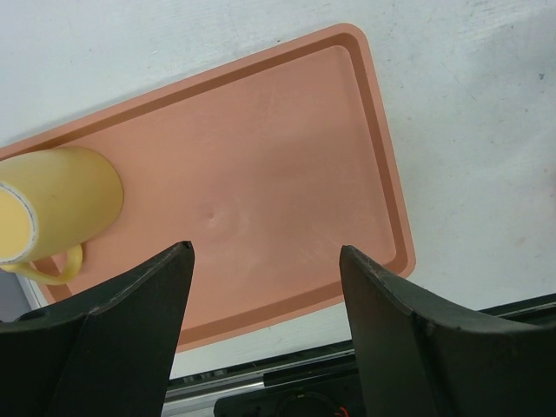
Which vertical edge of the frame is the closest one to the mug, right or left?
Left.
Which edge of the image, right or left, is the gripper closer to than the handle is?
Right.
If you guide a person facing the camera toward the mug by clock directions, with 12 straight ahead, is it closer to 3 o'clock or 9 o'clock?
3 o'clock.
